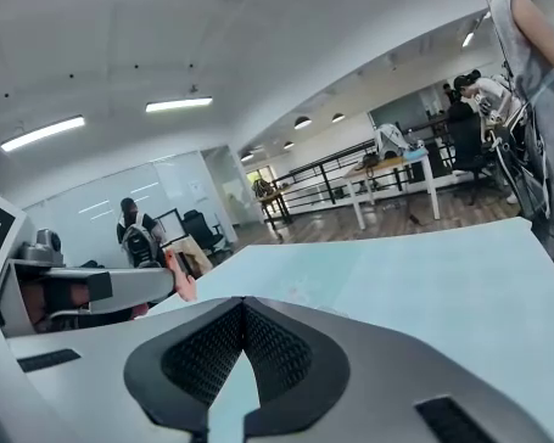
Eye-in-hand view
Input: the spot at pixel 111,163 further than 500cm from cam
Output: no
Input: Camera-to-spot at pixel 354,177 range, in cm? Roughly is fine. Reply in plain English.
Output: Judging by eye, the spot at pixel 354,177 is 205cm from the camera.
Input: which is nearer, the spot at pixel 139,135 or the spot at pixel 136,67
Reply in plain English.
Output: Of the spot at pixel 139,135 and the spot at pixel 136,67, the one in front from the camera's view is the spot at pixel 136,67.
Input: how far away is the spot at pixel 354,177 from the spot at pixel 139,135
Give it in cm. Roughly is fine. Reply in plain English.
Output: Going straight from the spot at pixel 139,135 to the spot at pixel 354,177 covers 381cm.
